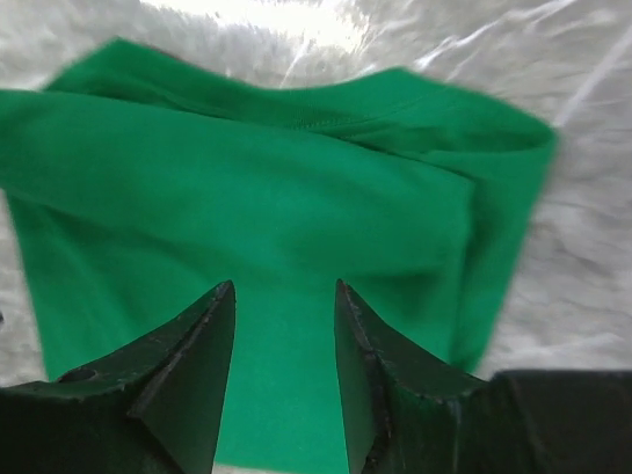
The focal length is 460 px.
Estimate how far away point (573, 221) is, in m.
0.193
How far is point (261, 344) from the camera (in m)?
0.234
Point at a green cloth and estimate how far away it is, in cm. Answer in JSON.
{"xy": [159, 180], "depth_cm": 19.4}
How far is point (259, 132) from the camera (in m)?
0.183
